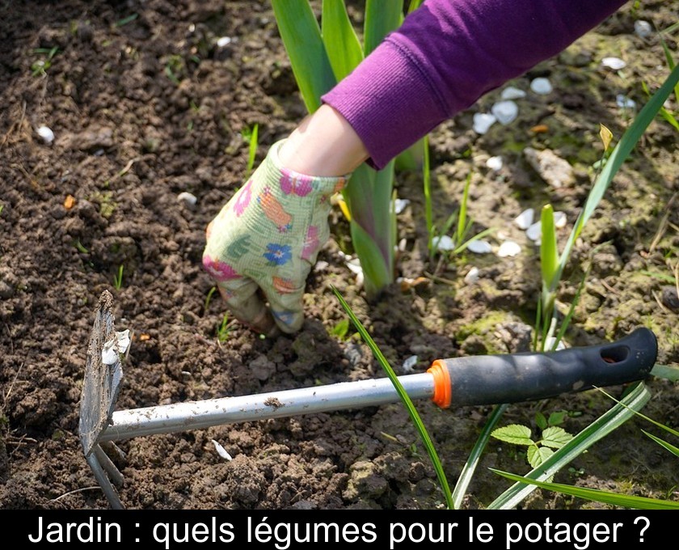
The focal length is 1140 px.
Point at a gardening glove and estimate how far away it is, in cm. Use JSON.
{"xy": [269, 244], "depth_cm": 72.5}
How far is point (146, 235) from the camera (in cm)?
80.6
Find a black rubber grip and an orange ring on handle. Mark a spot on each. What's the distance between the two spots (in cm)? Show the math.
Black rubber grip: at (550, 371), depth ≈ 70.6 cm
Orange ring on handle: at (441, 383), depth ≈ 69.5 cm
Difference across the image ≈ 6.9 cm
Depth difference = 70.6 - 69.5 = 1.1 cm
Total distance = √(difference across the image² + depth difference²) = √(6.9² + 1.1²) = 7.0 cm
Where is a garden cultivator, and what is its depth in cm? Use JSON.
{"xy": [342, 396], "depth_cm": 68.1}
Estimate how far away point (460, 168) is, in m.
0.888
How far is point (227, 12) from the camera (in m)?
0.955
